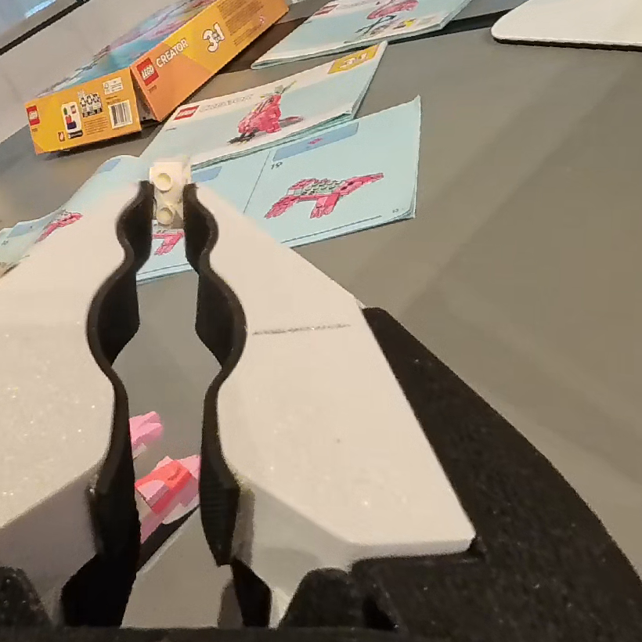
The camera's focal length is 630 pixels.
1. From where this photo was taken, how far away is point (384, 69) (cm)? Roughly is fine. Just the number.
44
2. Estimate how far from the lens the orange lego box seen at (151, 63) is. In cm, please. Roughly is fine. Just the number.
54
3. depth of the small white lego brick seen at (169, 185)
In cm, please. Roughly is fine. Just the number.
13
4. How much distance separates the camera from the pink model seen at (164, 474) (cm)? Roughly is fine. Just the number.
20
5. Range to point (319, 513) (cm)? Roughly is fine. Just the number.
7
